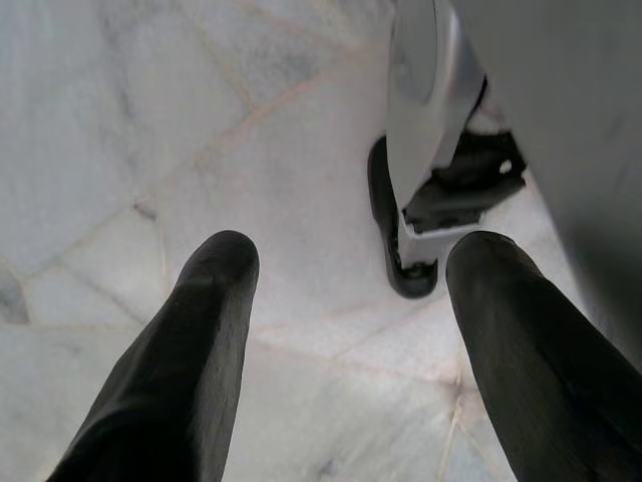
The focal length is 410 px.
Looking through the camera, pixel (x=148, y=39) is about eighteen inches away.
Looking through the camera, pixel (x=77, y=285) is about twenty inches away.
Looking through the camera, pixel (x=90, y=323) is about twenty-one inches away.
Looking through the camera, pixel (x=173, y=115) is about nineteen inches away.
